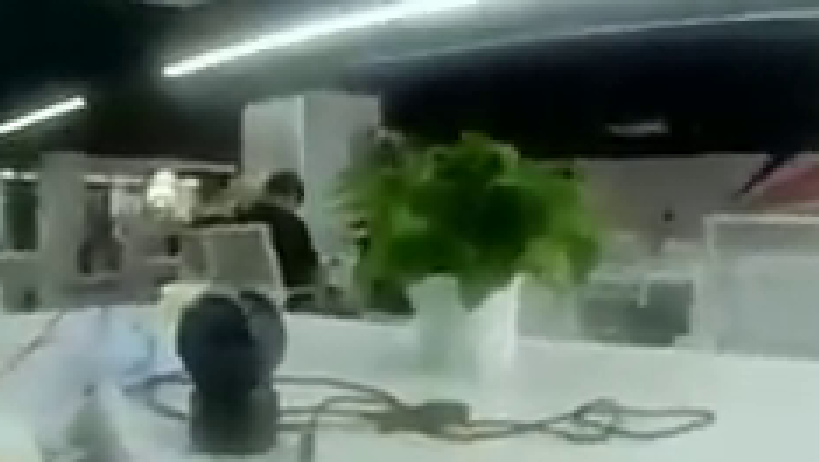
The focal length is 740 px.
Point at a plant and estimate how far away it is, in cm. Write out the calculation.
Position in the image: (474, 215)
Edges: (359, 224), (593, 215)
Span in pixels = √((593 - 359)² + (224 - 215)²) = 234 px
Actual span ≈ 30.0 cm
Depth = focal length · actual span / span in pixels = 740 · 30.0 / 234 = 94.9 cm
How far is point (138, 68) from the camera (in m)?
4.94
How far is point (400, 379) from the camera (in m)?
0.92
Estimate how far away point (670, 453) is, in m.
0.61
